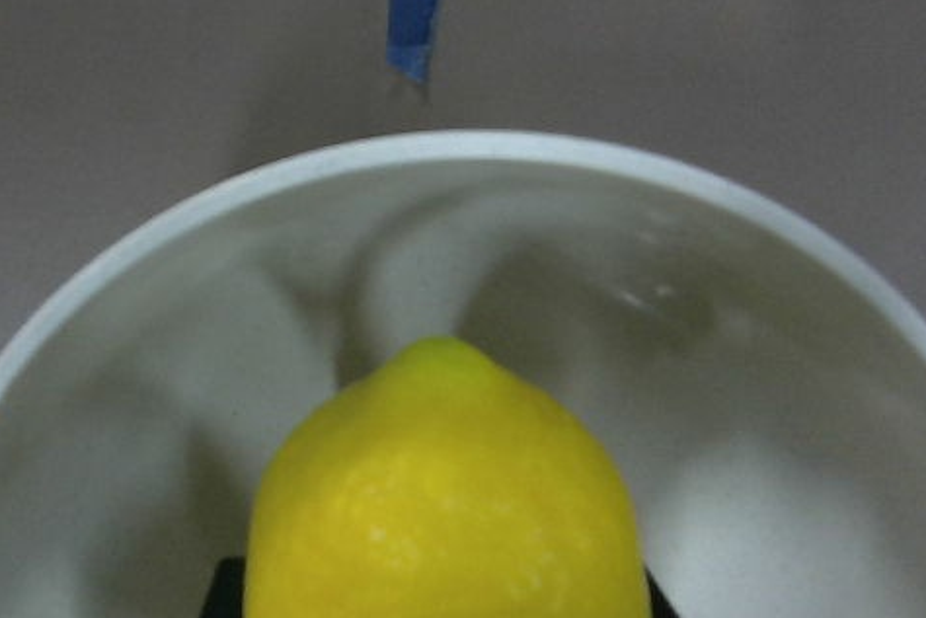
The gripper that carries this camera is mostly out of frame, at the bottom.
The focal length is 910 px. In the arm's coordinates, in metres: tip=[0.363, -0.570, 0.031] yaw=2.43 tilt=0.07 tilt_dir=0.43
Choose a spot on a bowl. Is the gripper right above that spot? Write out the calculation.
Bowl: at (786, 420)
Going straight down, the gripper lands at: (420, 522)
Error right in the image ~ 0.075 m
Error up in the image ~ 0.022 m
Image right, in the arm's axes = (cos(yaw), sin(yaw)) = (cos(2.43), sin(2.43)) = (-0.757, 0.653)
Image up, in the arm's axes = (-sin(yaw), cos(yaw)) = (-0.653, -0.757)
Move = error right * image right + error up * image up = 0.075 * (-0.757, 0.653) + 0.022 * (-0.653, -0.757) = (-0.071, 0.032) m
New position = tip + move = (0.363, -0.570) + (-0.071, 0.032) = (0.292, -0.538) m
Distance to move = sqrt((-0.071)**2 + 0.032**2) = 0.078 m
Lined up (within 0.02 m)? 0.078 >= 0.02, so no
